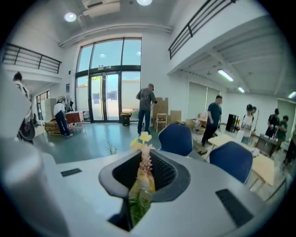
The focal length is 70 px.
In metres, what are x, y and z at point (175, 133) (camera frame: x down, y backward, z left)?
(0.208, -0.848, -0.347)

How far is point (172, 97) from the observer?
3160 mm

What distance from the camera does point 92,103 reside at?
297.4 centimetres

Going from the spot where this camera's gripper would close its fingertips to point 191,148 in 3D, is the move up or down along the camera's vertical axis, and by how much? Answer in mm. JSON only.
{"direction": "down", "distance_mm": 297}

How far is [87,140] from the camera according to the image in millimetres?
1759

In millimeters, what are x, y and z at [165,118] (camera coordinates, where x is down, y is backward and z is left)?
(62, -2809, -714)

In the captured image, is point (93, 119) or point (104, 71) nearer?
point (104, 71)

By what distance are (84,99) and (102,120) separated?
4.864ft

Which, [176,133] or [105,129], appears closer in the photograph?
[176,133]

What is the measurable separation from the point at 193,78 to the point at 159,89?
2071 millimetres

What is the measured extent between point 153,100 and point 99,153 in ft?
6.80

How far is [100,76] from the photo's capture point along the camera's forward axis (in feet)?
9.00

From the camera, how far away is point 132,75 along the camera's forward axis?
9.811ft

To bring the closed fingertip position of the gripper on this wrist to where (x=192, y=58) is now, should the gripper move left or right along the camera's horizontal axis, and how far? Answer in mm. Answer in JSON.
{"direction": "right", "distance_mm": 1262}

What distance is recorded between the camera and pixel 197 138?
2563 mm

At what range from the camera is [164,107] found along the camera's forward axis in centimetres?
294.0

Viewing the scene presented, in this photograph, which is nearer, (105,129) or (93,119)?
(105,129)

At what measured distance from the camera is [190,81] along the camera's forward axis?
3085mm

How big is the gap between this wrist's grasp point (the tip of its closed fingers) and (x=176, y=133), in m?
0.83

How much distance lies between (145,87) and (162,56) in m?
1.76

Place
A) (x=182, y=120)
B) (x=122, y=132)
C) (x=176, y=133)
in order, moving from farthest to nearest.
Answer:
(x=182, y=120) → (x=122, y=132) → (x=176, y=133)

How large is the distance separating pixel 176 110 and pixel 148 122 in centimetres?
175.0

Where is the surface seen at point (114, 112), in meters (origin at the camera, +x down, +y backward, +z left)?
(-0.222, -3.282, 1.630)

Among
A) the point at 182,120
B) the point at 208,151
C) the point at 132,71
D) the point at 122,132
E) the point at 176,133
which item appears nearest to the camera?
the point at 176,133

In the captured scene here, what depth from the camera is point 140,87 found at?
313.5 centimetres

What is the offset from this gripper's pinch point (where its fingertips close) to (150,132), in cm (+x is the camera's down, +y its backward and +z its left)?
(50.0, -244.8, -8.9)

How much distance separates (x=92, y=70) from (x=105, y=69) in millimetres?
713
